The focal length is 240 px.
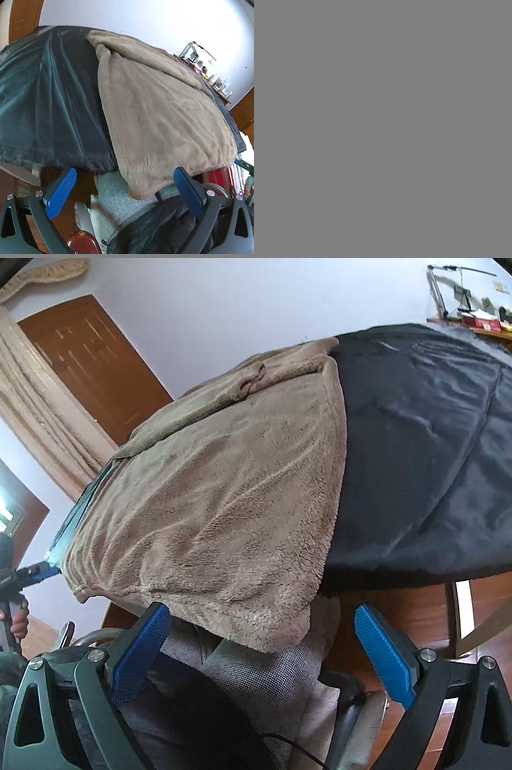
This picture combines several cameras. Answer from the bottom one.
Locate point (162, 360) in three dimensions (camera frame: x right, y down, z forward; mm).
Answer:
(-784, -1316, 1659)

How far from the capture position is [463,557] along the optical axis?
7.6cm

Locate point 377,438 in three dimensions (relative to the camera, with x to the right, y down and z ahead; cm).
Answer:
(8.5, -5.5, 15.1)

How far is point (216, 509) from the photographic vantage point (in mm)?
166

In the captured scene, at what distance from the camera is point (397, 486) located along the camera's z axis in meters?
0.118

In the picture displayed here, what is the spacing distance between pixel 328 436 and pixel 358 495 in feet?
0.175

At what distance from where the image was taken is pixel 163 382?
71.95 inches

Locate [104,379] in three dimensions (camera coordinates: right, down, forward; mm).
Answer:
(-1097, -1006, 1322)

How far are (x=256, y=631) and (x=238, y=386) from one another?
322 mm

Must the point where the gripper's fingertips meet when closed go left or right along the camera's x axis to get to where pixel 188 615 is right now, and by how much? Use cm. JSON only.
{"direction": "left", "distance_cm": 4.7}

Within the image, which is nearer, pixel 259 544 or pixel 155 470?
pixel 259 544

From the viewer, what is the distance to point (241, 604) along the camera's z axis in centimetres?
12.3

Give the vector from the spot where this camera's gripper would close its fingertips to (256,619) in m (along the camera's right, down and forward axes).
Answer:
(-0.003, 0.008, -0.008)

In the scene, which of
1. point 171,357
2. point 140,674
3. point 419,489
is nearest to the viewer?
point 140,674

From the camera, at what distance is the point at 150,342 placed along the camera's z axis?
1.522 meters

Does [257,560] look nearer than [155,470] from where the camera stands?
Yes

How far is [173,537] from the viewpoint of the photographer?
16.5 centimetres

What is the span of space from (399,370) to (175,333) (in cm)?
194.3

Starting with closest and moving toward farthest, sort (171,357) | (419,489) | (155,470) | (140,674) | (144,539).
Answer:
(140,674)
(419,489)
(144,539)
(155,470)
(171,357)

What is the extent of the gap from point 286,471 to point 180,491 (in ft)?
0.325

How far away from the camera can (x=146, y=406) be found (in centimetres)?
166.7

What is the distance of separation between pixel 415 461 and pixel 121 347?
2.250m

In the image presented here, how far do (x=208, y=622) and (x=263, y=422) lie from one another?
0.186m

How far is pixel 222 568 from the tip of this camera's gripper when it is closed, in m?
0.028

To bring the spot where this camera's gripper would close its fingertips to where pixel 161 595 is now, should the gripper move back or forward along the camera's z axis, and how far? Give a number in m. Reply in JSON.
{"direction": "forward", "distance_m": 0.033}

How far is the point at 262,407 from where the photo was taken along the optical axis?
264 millimetres

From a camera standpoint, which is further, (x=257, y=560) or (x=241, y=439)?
(x=241, y=439)
